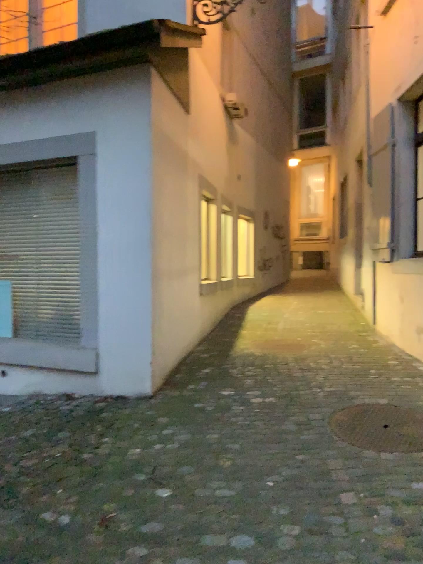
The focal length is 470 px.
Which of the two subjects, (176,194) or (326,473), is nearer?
(326,473)

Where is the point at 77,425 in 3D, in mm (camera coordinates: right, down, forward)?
(-970, 1086, 3408)

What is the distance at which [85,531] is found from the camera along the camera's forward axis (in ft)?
7.18

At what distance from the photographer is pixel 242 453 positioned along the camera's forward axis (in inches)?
112

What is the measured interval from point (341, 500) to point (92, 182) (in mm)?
3099

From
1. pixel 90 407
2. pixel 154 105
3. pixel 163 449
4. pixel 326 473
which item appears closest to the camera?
pixel 326 473

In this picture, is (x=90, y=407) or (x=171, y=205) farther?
(x=171, y=205)

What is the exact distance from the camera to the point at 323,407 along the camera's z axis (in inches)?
136

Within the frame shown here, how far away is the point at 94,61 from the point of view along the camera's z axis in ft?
12.6

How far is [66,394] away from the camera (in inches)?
164

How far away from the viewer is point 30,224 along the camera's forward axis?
179 inches

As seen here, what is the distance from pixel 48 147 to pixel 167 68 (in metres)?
1.36

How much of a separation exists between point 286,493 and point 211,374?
201cm

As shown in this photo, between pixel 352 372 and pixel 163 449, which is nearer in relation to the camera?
pixel 163 449

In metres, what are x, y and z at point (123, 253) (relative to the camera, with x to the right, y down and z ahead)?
(-0.73, -0.19, 3.92)

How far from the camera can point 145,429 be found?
10.6 ft

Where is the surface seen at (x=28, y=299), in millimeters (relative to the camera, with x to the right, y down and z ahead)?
(-1786, 234, 4602)

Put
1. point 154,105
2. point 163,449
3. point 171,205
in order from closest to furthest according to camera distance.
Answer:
point 163,449, point 154,105, point 171,205

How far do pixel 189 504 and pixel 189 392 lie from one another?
1586 millimetres

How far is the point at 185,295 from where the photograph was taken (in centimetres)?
475

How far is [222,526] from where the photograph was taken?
7.15 ft

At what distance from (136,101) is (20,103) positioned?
1193 mm

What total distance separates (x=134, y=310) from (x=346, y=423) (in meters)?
1.84
